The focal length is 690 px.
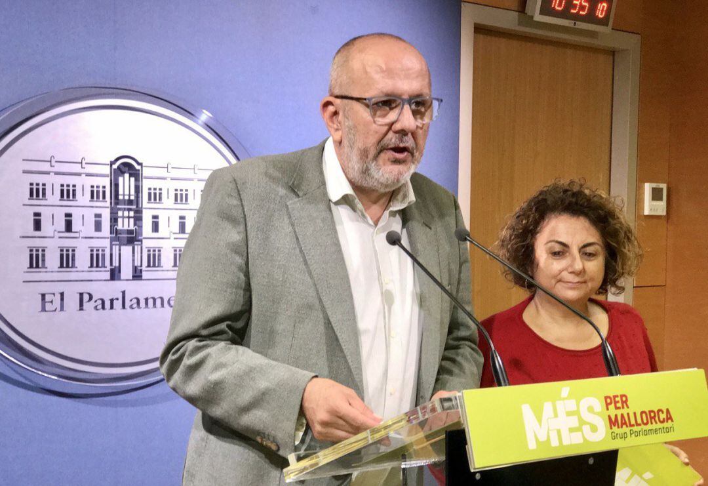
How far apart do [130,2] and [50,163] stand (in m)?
0.57

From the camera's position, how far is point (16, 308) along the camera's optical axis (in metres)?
2.02

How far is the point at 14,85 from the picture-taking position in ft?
6.59

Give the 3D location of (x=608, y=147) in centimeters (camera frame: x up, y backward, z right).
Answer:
(50, -359, 133)

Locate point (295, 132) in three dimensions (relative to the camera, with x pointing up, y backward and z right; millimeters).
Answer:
(401, -2486, -210)

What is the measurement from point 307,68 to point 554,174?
1538 millimetres

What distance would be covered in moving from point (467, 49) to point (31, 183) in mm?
1785

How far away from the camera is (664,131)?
3.60 m

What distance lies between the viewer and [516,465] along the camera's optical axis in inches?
37.2

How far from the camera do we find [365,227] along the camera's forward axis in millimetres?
1475

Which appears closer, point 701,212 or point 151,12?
point 151,12

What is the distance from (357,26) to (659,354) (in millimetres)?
2384

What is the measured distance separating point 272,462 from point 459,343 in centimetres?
50

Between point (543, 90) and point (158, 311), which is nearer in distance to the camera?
point (158, 311)

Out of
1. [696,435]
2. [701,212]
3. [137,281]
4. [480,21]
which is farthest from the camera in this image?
[701,212]

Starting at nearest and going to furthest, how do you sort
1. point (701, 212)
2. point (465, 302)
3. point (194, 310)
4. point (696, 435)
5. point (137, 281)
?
point (696, 435) → point (194, 310) → point (465, 302) → point (137, 281) → point (701, 212)

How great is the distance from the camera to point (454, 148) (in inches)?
113

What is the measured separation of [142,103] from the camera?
2.19m

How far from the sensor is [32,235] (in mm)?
2033

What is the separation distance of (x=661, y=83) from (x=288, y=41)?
7.08ft

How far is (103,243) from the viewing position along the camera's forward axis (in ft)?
7.00

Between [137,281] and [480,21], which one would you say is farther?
[480,21]

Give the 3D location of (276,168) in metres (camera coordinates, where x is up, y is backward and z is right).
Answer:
(0.16, -1.43, -0.16)
